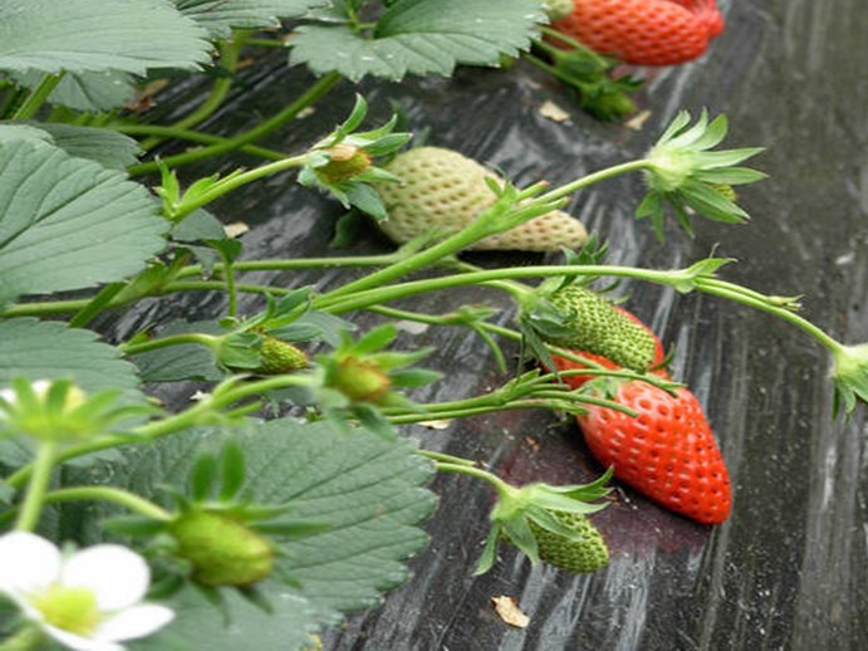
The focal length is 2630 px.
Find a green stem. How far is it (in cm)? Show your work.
Location: (248, 135)
Edges: (130, 175), (341, 77)
Span in the image = sqrt((341 - 130)^2 + (175 - 77)^2) = 233 px
Physical span: about 5.4 cm
Depth = focal length * physical span / span in the image = 2630 * 5.4 / 233 = 61.0 cm
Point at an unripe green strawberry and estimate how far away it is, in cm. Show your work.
Location: (460, 204)
Edges: (374, 186), (583, 241)
Span in the image = sqrt((583 - 374)^2 + (241 - 186)^2) = 216 px
Physical span: about 5.0 cm
Depth = focal length * physical span / span in the image = 2630 * 5.0 / 216 = 60.9 cm
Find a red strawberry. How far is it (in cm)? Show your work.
Location: (633, 24)
Edges: (573, 9), (707, 43)
Span in the image = sqrt((707 - 573)^2 + (43 - 9)^2) = 138 px
Physical span: about 3.8 cm
Depth = focal length * physical span / span in the image = 2630 * 3.8 / 138 = 72.4 cm
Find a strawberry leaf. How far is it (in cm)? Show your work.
Location: (313, 493)
Edges: (132, 458), (423, 543)
Span in the image = sqrt((423 - 132)^2 + (543 - 458)^2) = 303 px
Physical span: about 4.8 cm
Depth = focal length * physical span / span in the image = 2630 * 4.8 / 303 = 41.7 cm
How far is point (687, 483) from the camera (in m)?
0.554
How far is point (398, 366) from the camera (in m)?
0.376
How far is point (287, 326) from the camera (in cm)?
45.7
